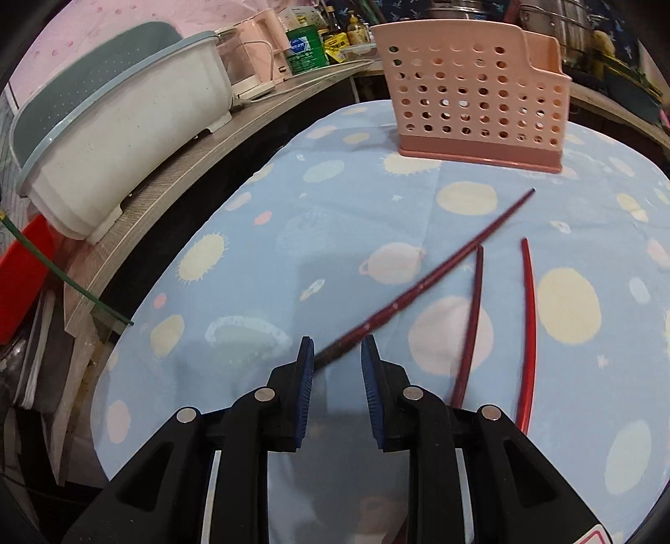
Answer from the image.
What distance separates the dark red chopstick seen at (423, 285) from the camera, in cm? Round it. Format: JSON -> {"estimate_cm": 15}
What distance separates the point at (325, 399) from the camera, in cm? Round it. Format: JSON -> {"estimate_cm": 13}
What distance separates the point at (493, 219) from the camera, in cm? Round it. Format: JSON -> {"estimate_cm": 16}
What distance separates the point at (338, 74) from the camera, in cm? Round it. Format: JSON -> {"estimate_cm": 41}
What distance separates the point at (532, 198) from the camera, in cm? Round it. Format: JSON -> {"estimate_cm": 16}
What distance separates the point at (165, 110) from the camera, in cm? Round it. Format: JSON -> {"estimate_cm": 25}
